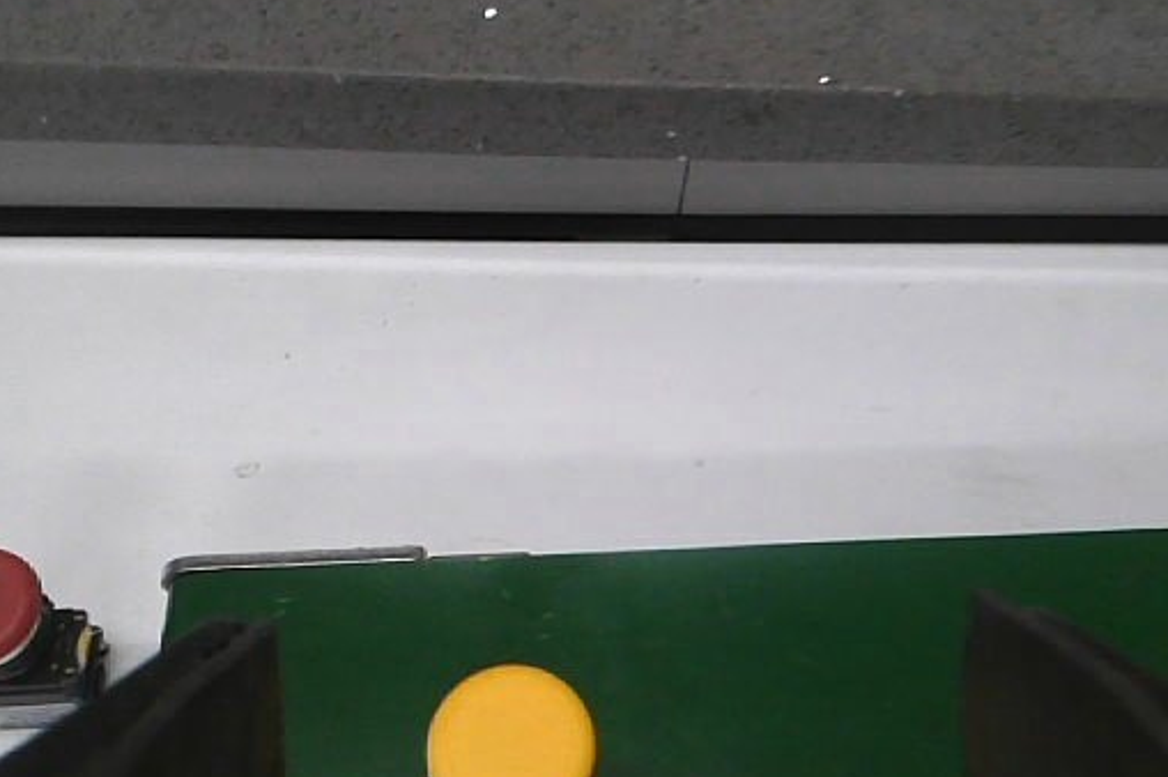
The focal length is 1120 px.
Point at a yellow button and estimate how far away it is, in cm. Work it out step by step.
Location: (511, 736)
Edge pixels: (428, 748), (594, 748)
Span in pixels = 594 − 428 = 166 px
True span ≈ 3.7 cm
Depth = focal length × true span ÷ span in pixels = 1120 × 3.7 ÷ 166 = 25.0 cm
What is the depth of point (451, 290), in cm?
49.7
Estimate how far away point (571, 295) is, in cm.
50.0
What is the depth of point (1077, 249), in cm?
53.2
